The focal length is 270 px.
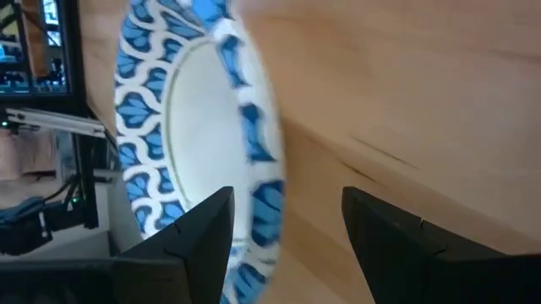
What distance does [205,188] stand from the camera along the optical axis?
0.200m

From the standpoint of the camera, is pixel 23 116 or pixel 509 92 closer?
pixel 509 92

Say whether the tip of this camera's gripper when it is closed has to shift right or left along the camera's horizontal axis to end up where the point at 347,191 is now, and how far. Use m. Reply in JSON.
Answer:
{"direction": "right", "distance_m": 0.019}

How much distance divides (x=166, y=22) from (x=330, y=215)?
0.138m

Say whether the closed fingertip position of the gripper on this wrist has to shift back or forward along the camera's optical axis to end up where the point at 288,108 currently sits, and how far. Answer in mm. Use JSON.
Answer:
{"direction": "forward", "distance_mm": 27}

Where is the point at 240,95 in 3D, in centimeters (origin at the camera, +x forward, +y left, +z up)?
(9.4, 1.0, 1.9)

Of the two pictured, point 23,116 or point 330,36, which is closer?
point 330,36

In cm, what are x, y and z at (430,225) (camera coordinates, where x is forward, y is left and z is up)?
(7.2, -4.3, -1.9)

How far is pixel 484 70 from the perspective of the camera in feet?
0.259

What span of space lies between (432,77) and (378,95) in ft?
0.062

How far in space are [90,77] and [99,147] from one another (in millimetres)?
120

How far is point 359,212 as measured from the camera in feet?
0.300

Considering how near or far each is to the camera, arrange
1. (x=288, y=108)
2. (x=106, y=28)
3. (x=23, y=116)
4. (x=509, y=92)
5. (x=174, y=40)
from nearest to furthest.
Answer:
(x=509, y=92), (x=288, y=108), (x=174, y=40), (x=106, y=28), (x=23, y=116)

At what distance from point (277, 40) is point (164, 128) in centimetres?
11.8

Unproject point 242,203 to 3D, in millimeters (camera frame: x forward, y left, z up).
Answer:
(171, 17, -32)

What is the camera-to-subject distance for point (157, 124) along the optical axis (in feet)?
0.682

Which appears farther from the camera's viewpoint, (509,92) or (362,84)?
(362,84)

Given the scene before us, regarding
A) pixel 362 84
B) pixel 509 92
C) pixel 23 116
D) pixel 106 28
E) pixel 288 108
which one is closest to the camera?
pixel 509 92

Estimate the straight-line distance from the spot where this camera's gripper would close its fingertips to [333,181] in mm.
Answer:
25

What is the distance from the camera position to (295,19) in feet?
0.408

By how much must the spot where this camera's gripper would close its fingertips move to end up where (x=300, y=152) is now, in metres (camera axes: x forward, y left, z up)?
(0.027, -0.005, 0.018)

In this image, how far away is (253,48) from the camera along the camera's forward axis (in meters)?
0.093

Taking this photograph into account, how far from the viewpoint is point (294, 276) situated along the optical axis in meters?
0.155

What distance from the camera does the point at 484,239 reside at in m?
0.086

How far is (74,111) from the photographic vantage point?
46.8 centimetres

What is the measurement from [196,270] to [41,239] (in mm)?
638

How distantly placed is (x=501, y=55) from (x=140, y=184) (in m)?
0.214
